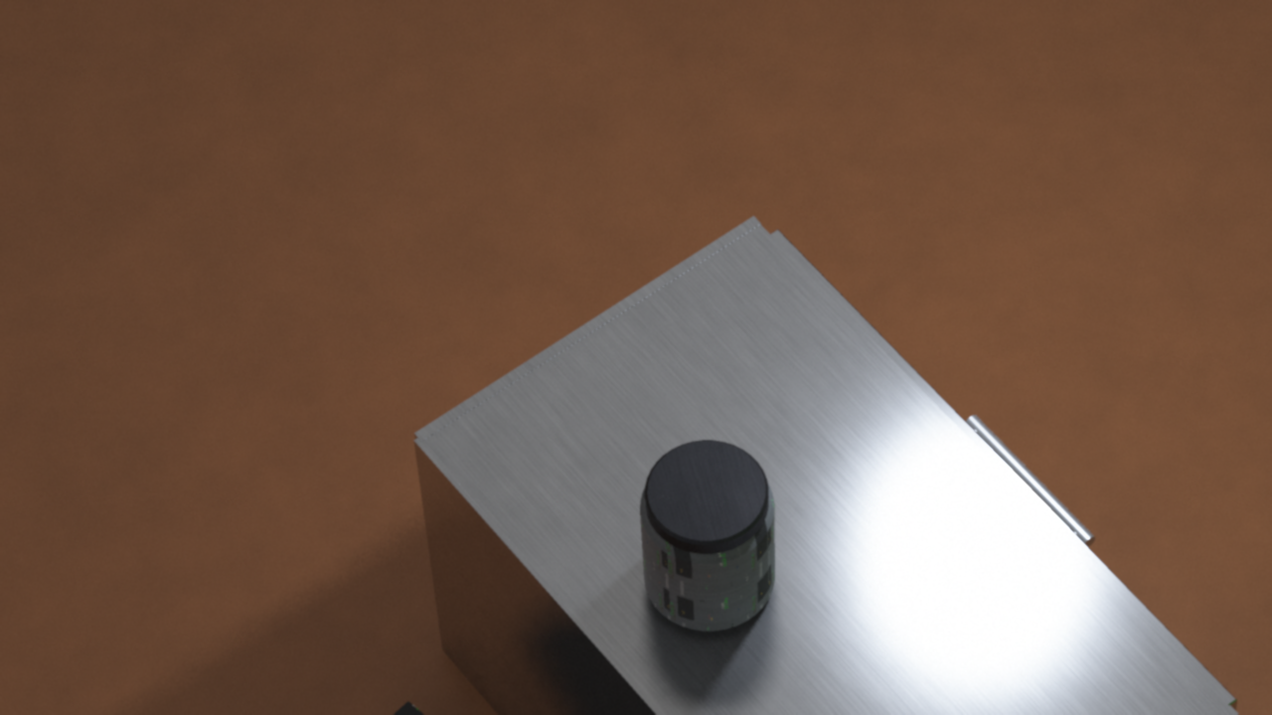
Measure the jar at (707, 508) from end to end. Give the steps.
Physical size ≈ 13.0 cm
Endpoints: (707, 440), (707, 630)
Size in pixels = 630 − 440 = 190 px
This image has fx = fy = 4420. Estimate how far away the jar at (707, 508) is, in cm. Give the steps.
Depth = focal length × physical size / size in pixels = 4420 × 13.0 / 190 = 302.4 cm
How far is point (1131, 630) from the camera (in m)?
2.897
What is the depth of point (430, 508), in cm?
305.5
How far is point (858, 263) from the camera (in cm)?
341.4
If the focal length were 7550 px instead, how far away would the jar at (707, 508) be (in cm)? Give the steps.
Depth = focal length × physical size / size in pixels = 7550 × 13.0 / 190 = 516.6 cm
